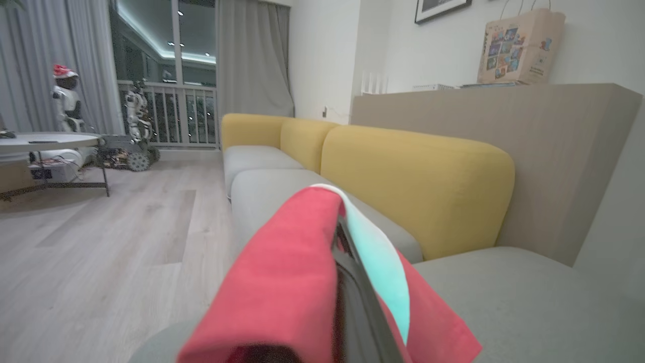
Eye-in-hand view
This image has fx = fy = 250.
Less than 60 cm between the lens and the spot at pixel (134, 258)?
no
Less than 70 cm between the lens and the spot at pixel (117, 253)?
no
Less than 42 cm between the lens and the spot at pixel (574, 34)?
no
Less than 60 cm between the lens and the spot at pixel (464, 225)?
no
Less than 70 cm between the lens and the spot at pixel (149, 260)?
no
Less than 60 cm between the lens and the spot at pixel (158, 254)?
no
